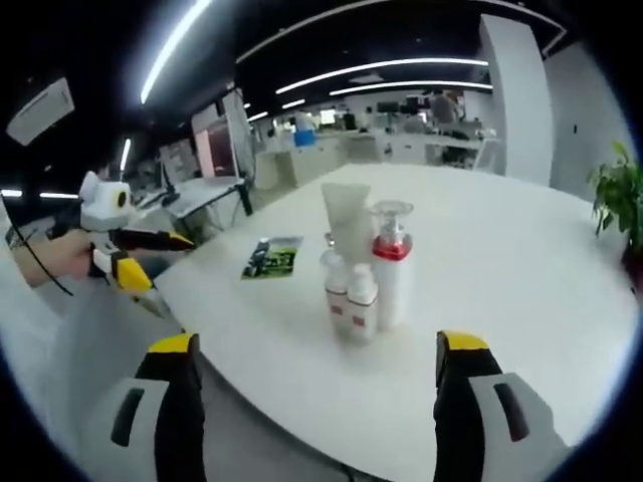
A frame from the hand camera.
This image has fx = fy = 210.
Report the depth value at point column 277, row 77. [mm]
3601 mm
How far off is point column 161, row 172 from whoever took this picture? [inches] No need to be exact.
45 in
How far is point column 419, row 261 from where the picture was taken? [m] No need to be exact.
0.37 m
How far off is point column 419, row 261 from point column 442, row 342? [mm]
314 mm
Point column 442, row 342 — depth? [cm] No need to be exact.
8 cm
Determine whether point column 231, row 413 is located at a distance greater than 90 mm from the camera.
yes
